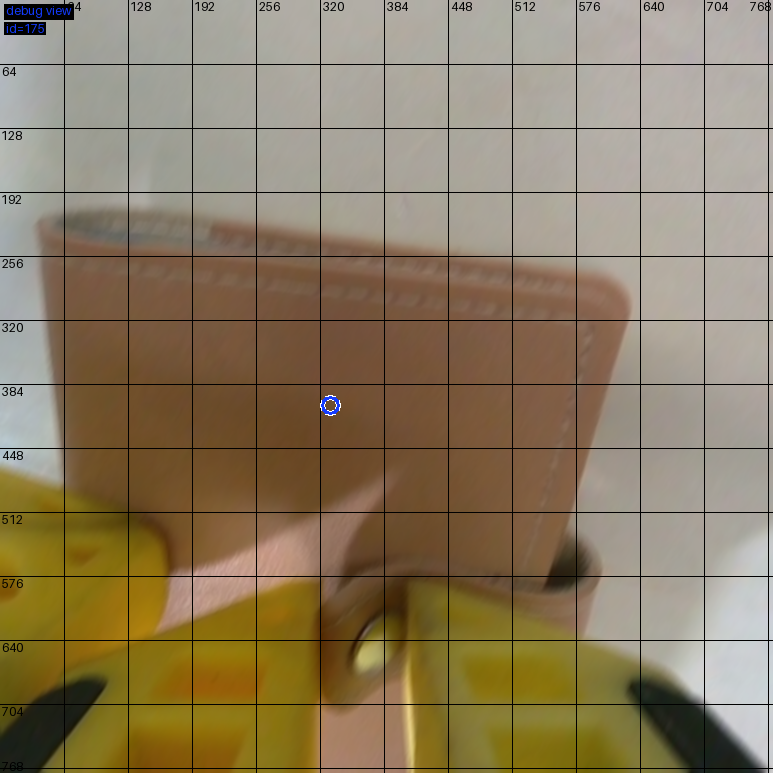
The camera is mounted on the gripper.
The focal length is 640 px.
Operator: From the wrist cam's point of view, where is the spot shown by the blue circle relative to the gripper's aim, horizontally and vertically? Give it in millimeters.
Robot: 5 mm left, 34 mm up
